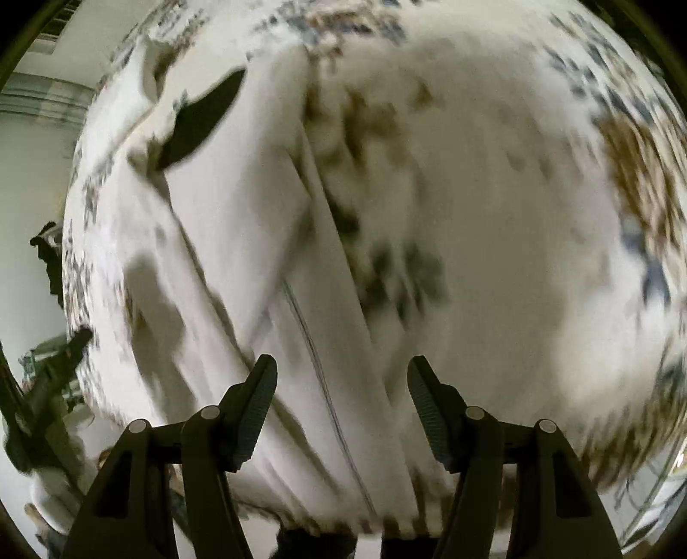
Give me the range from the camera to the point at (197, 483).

~1.8 in.

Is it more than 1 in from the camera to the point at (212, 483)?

Yes.

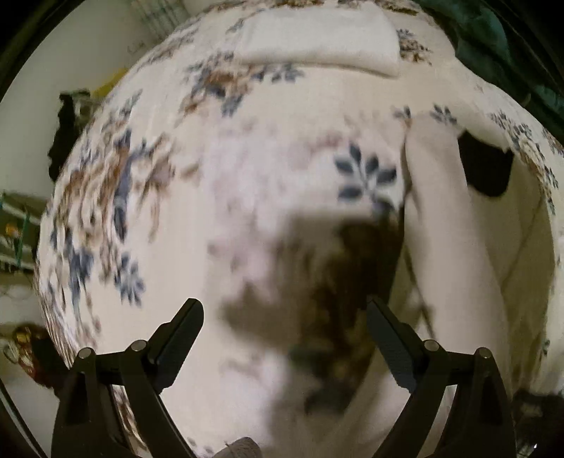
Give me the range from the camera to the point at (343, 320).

~6.3 in.

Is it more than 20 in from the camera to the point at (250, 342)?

No.

